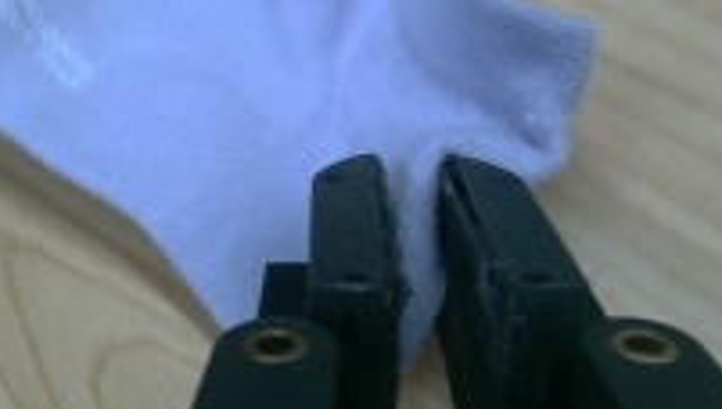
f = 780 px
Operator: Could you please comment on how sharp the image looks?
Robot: Rather soft and slightly blurry.
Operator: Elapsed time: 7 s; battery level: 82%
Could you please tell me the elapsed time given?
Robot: 7 seconds.
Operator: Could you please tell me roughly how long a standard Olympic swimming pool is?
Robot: A standard Olympic swimming pool is 50 metres long.
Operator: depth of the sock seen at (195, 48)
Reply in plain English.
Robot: The camera is 0.130 metres from the sock seen at (195, 48).
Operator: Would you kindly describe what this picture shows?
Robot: A black two-fingered gripper is pinching a pale lavender sock on a light wooden surface.
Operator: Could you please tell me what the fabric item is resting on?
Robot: It is resting on a light wood-grain surface.
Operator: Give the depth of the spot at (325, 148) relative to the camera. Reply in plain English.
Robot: It's about 0.114 metres away.
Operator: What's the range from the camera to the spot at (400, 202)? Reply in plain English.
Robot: 0.101 metres from the camera.
